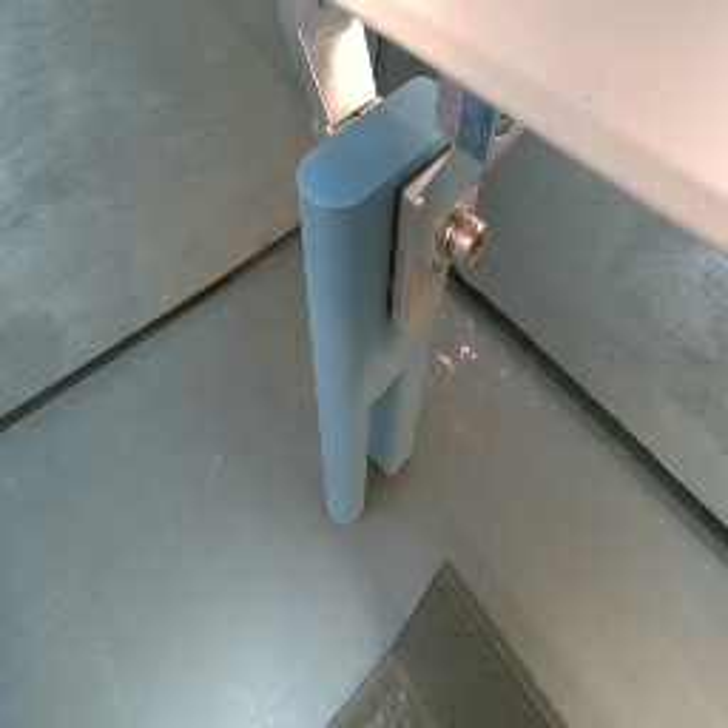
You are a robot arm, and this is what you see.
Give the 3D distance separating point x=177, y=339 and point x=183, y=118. About 4.3 inches apart.
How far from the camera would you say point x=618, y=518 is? Point x=618, y=518 sits about 8.7 inches away.
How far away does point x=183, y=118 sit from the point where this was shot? It's 11.3 inches away.
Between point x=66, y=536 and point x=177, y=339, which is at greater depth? Point x=177, y=339, it's more distant.
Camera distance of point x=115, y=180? That's 10.7 inches.
